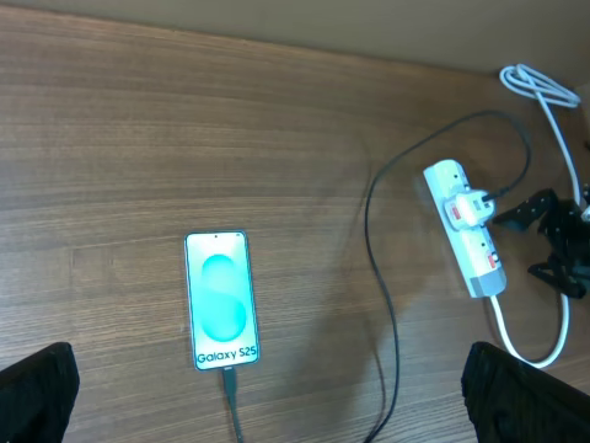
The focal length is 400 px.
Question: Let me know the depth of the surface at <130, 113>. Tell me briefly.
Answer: Seen from the camera, the surface at <130, 113> lies at a depth of 456 mm.

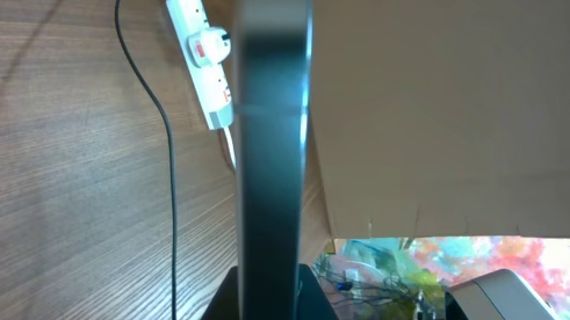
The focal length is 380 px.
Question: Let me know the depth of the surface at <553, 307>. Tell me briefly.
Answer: Seen from the camera, the surface at <553, 307> lies at a depth of 2332 mm.

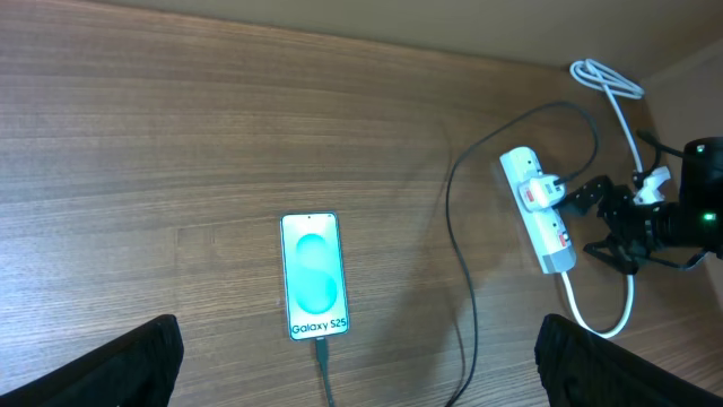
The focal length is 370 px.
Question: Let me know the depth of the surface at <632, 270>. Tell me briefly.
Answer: Seen from the camera, the surface at <632, 270> lies at a depth of 523 mm.

